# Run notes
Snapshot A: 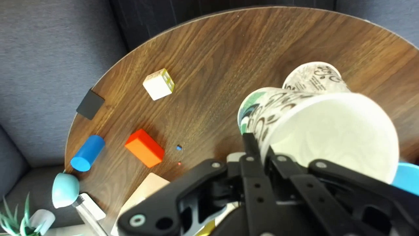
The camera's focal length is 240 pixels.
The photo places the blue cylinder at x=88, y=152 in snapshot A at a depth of 380 millimeters.
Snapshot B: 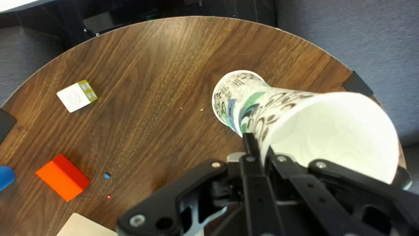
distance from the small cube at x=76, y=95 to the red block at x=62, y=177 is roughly 118 millimeters
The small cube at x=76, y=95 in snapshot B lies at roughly 306 millimeters from the camera.
